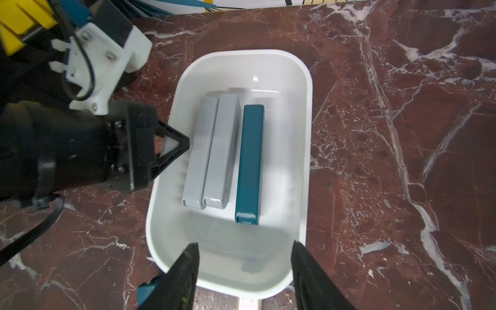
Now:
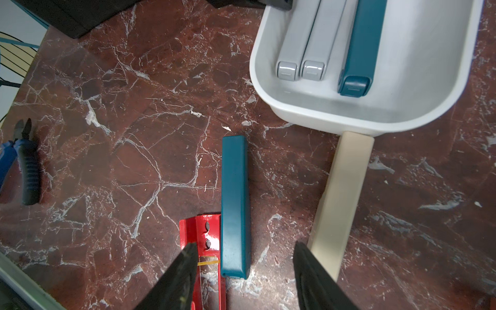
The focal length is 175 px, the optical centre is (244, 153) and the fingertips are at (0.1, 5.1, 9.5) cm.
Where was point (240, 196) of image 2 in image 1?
out of view
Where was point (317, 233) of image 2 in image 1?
out of view
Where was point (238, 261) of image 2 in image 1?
out of view
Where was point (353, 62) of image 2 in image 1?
[240, 201]
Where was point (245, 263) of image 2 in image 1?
out of view
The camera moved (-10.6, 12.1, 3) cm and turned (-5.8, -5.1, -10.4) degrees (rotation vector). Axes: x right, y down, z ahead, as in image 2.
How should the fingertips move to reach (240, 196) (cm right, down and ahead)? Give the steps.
Match in image 1: out of view, so can't triangulate
Depth by eye ≈ 18.5 cm
Right of the camera ≈ -0.4 cm
Down from the camera ≈ 4.3 cm
Offset = (right, down, depth) - fingertips = (-0.4, 4.3, 18.5) - (0.1, 5.1, 9.5) = (-0.5, -0.8, 9.0) cm
Is that point where the fingertips would close? no
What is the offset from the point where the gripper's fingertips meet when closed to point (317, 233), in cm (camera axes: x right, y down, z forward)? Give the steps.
Match in image 1: out of view, so can't triangulate
Depth by eye ≈ 16.4 cm
Right of the camera ≈ 6.9 cm
Down from the camera ≈ 7.1 cm
Offset = (right, down, depth) - fingertips = (6.9, 7.1, 16.4) - (0.1, 5.1, 9.5) = (6.8, 2.0, 6.9) cm
Is that point where the fingertips would close? no
